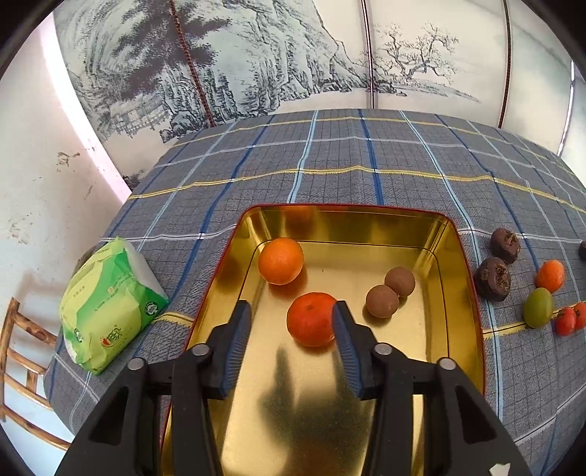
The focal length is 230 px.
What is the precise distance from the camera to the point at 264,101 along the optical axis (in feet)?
1.825

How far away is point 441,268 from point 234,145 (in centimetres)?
40.3

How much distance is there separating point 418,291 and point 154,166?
22.24 inches

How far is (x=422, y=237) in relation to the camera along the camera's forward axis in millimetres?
175

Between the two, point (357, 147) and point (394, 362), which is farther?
point (357, 147)

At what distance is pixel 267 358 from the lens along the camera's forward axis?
0.511 ft

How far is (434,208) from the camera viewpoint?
221 mm

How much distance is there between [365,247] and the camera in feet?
0.664

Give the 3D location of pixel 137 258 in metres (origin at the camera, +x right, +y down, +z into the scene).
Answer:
(-0.167, 0.010, 0.204)

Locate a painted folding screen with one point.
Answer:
(256, 55)

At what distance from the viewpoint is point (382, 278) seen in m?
0.182

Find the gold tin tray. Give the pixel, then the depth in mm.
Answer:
[366, 227], 184 mm

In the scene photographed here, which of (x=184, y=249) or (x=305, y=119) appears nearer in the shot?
(x=184, y=249)

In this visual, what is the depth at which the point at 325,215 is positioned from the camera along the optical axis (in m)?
0.183

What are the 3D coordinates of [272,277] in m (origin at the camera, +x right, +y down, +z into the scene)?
(-0.015, 0.022, 0.175)

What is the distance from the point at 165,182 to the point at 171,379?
402 millimetres

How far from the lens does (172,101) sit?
20.48 inches

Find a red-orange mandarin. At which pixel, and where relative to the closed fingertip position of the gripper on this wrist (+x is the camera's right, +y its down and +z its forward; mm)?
(311,318), offset (13, 10, 9)

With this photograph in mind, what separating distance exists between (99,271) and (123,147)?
76.6 cm

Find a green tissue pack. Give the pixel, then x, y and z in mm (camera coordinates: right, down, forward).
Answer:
[109, 304], at (-165, 50, 151)

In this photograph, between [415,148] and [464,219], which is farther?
[415,148]

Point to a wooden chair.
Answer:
[34, 329]
